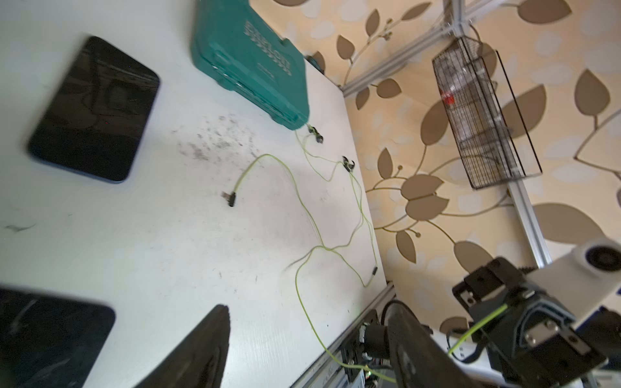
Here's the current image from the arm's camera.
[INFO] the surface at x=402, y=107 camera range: 31.4 in.
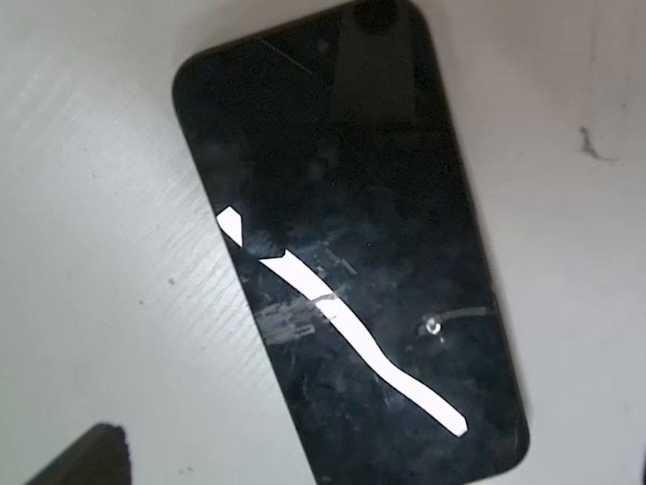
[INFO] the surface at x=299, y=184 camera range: 5.8 in.
